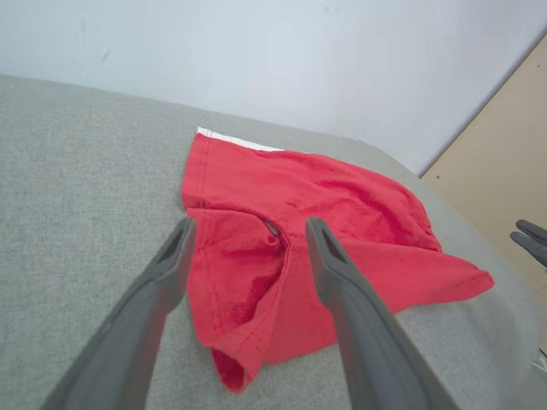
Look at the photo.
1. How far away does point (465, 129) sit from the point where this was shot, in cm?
Roughly 92.0cm
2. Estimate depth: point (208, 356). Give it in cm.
Roughly 16.3cm
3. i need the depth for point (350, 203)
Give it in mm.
Roughly 299mm
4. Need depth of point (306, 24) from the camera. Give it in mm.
Roughly 528mm
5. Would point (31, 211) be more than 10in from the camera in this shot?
No
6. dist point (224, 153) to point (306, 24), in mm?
Roughly 380mm
